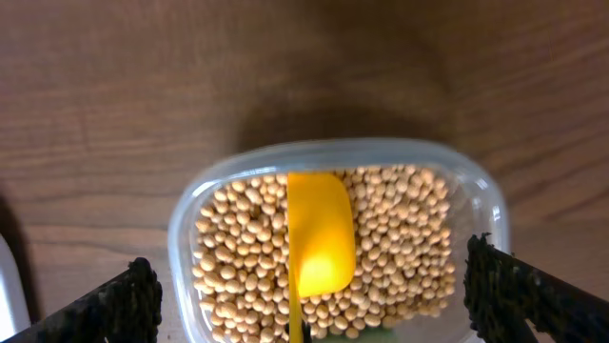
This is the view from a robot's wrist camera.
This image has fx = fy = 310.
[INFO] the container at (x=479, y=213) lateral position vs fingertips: right 8.5 centimetres
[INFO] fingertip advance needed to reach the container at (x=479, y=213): 5.5 centimetres
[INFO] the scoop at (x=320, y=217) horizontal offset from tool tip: right 0.8 centimetres
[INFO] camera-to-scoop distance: 14.4 centimetres
